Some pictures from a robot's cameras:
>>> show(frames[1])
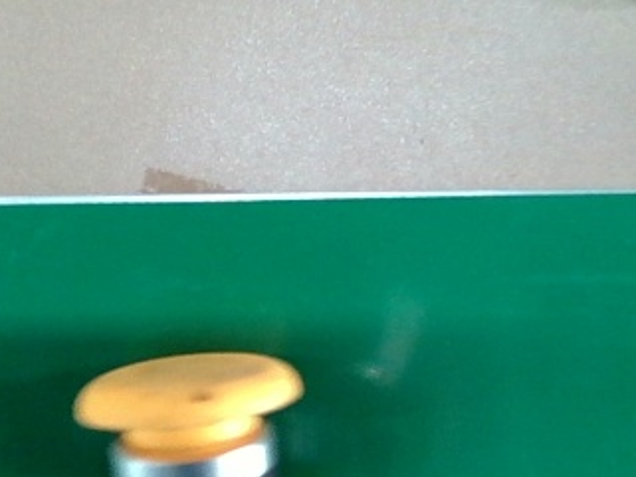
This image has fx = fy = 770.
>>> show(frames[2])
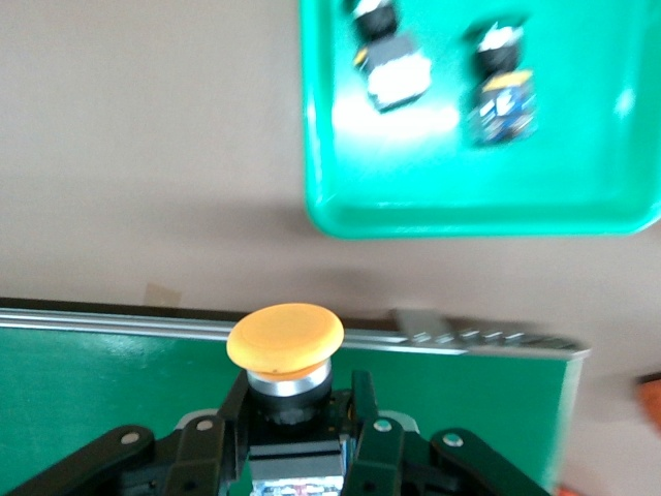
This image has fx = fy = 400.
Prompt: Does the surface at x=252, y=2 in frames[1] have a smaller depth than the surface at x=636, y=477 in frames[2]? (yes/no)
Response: yes

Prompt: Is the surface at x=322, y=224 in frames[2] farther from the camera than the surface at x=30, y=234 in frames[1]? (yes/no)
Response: yes

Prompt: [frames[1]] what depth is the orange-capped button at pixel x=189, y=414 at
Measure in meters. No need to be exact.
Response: 0.13m

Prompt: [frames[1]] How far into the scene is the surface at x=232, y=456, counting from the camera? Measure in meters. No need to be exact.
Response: 0.13m

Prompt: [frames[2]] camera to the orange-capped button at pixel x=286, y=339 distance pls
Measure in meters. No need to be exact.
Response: 0.14m

